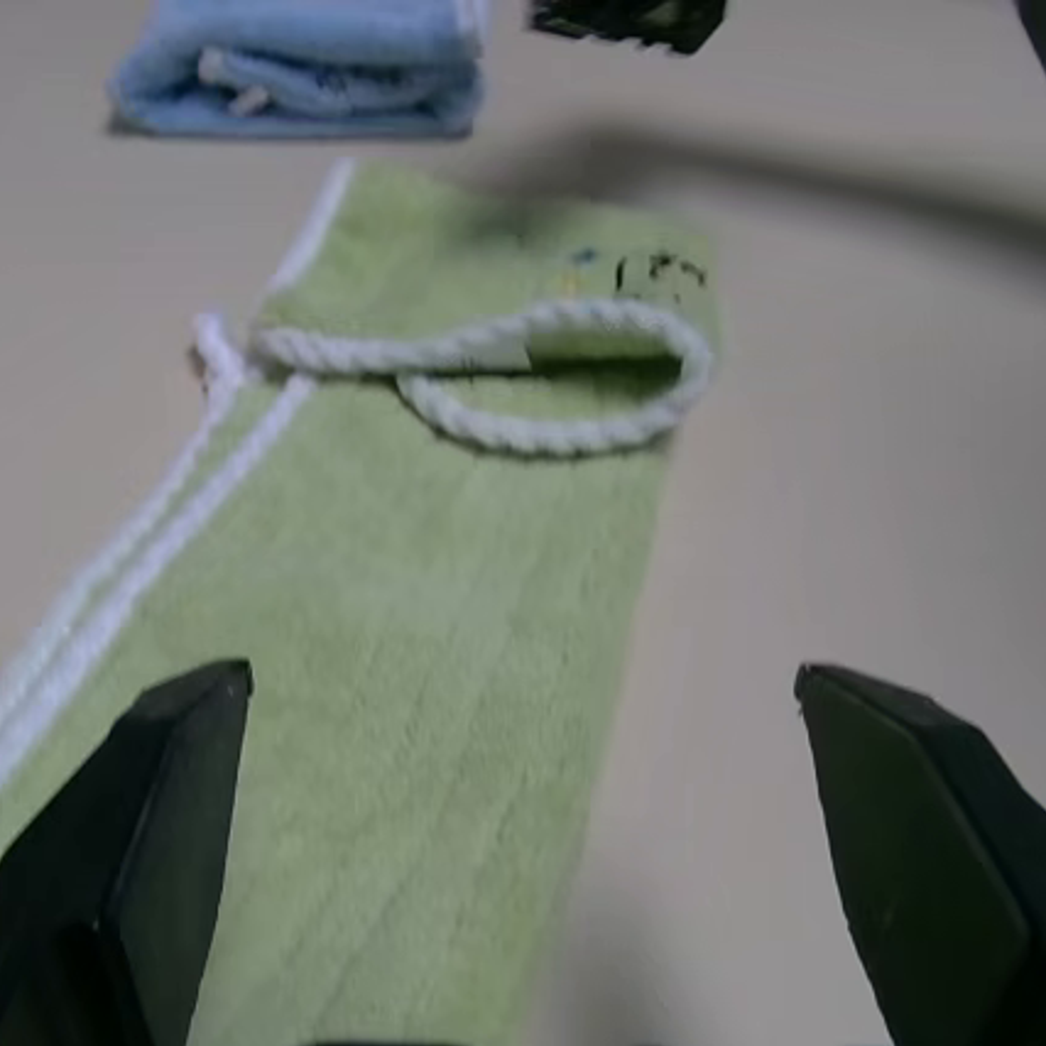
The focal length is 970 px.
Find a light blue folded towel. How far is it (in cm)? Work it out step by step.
Pixel: (300, 64)
Edges: (118, 71), (481, 71)
Size in the image = 481 − 118 = 363 px
Physical size ≈ 13.9 cm
Depth = focal length × physical size ÷ size in the image = 970 × 13.9 ÷ 363 = 37.1 cm
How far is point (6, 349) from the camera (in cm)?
27.4
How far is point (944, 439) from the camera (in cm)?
26.9
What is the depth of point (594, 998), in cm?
15.4
